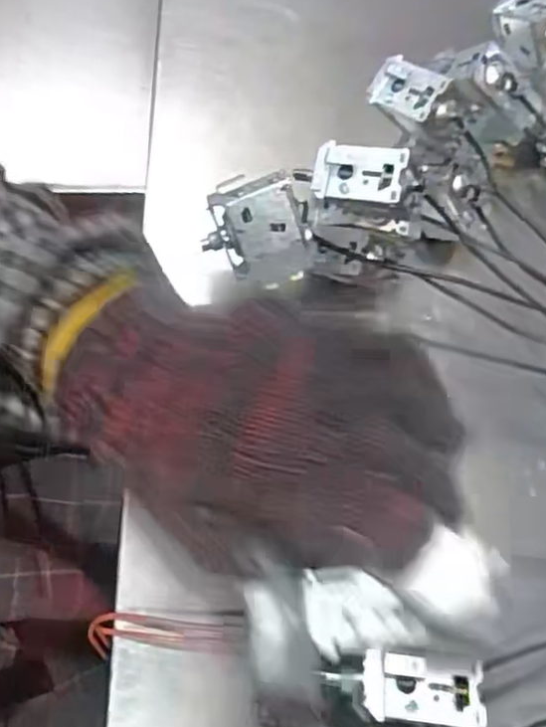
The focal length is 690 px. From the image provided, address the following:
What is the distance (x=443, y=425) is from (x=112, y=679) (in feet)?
0.592

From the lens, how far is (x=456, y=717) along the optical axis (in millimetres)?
233

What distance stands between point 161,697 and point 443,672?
0.408ft

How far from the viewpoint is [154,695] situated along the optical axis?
29.4 cm

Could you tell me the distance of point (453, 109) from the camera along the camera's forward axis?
32.4 centimetres

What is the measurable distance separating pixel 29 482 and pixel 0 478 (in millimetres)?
33

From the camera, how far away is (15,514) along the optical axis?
1.612 feet

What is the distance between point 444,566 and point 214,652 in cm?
14.2

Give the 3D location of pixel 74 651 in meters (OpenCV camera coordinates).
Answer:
(-0.152, 0.219, 0.514)

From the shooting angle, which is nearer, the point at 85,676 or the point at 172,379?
the point at 172,379

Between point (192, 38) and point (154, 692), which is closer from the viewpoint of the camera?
point (154, 692)

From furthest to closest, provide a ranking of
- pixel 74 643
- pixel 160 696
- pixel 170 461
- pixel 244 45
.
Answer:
1. pixel 74 643
2. pixel 244 45
3. pixel 160 696
4. pixel 170 461

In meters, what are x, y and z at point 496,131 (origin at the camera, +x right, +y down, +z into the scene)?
(0.114, -0.121, 0.376)

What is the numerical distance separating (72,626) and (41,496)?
3.92 inches

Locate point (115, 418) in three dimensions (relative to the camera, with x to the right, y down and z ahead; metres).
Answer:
(-0.051, 0.018, 0.218)

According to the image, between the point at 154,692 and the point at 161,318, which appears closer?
the point at 161,318

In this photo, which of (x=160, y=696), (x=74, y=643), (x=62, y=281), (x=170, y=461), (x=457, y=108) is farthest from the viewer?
(x=74, y=643)

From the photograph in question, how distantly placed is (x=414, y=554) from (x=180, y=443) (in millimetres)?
74

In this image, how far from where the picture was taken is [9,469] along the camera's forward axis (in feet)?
1.601

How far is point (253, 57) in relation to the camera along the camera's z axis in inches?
16.94

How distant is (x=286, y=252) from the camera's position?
320mm

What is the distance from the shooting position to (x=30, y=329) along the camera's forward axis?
23.1 cm

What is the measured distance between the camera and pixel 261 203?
30.7 cm
